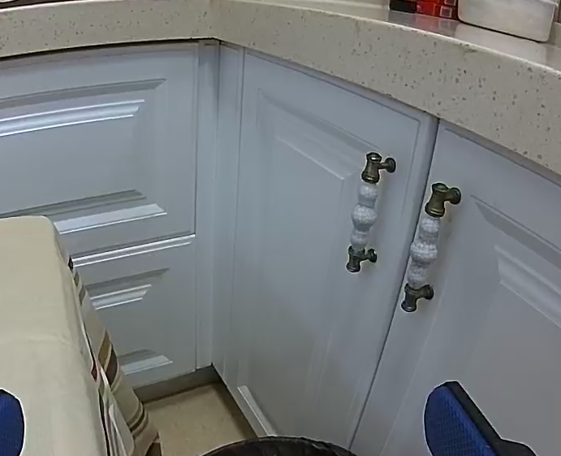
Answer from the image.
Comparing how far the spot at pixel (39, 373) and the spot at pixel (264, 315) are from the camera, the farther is the spot at pixel (264, 315).
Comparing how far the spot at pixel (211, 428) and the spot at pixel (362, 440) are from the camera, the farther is the spot at pixel (211, 428).
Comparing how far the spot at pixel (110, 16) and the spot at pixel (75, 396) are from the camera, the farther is the spot at pixel (110, 16).
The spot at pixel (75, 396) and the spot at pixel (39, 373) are 3.2 cm apart.
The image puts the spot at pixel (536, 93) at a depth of 27.0 cm.
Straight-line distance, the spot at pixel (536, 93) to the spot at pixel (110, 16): 50.1 cm.
